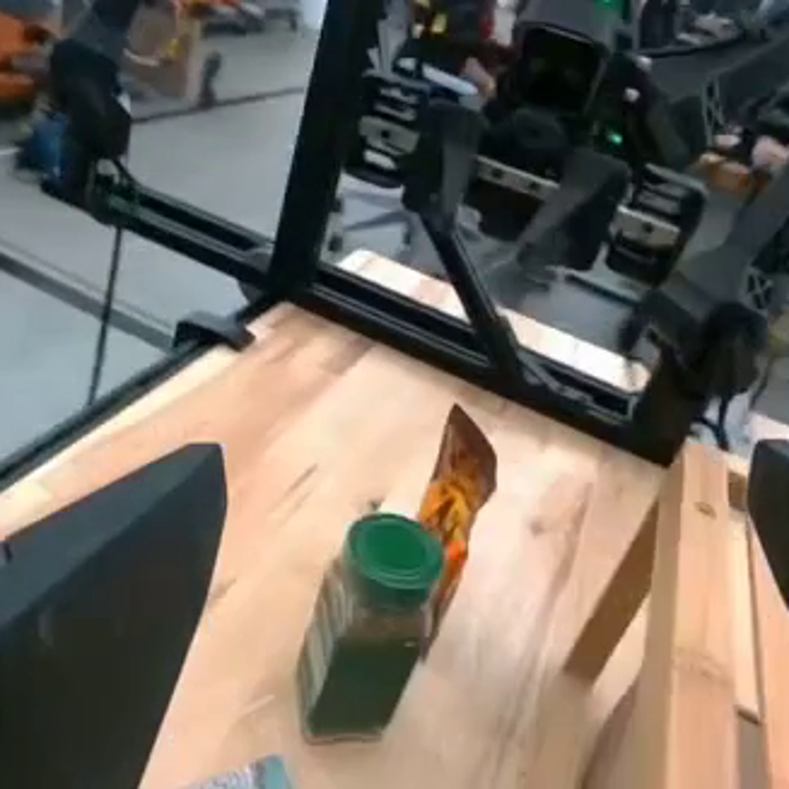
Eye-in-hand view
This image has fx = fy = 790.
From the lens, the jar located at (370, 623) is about 0.331 metres away.
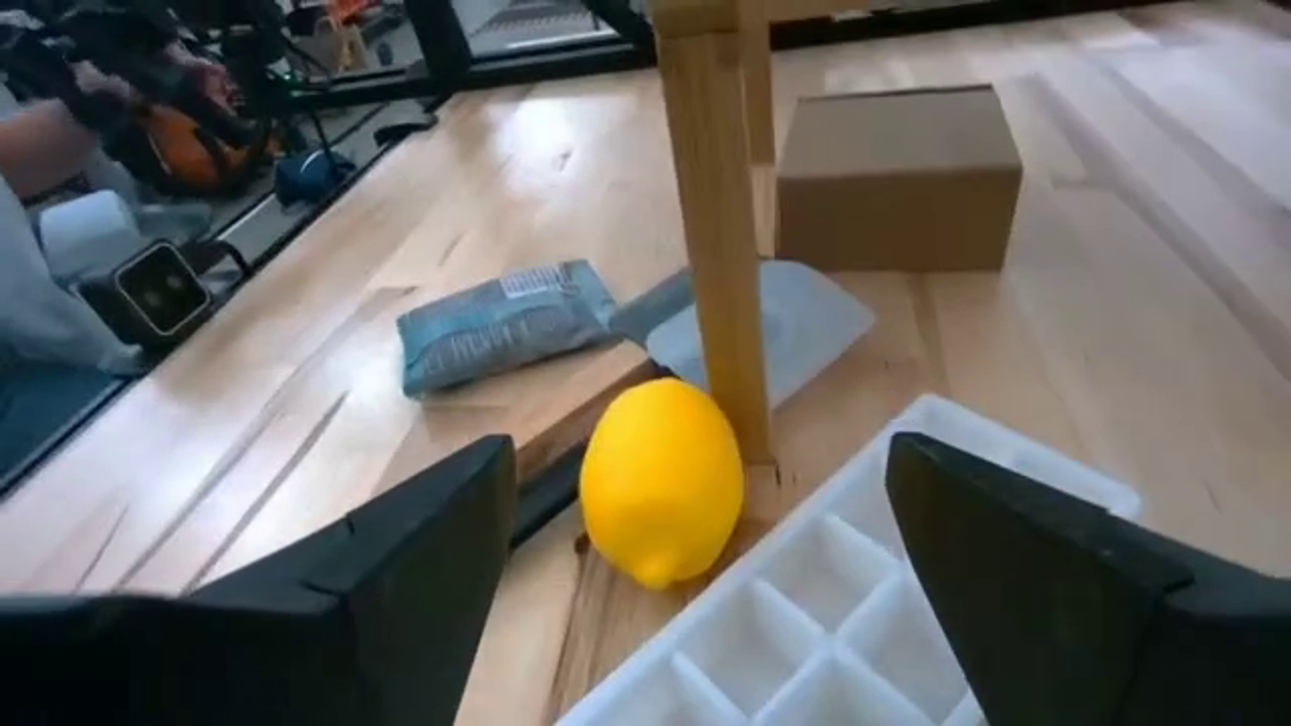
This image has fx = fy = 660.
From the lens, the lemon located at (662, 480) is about 0.182 metres away.
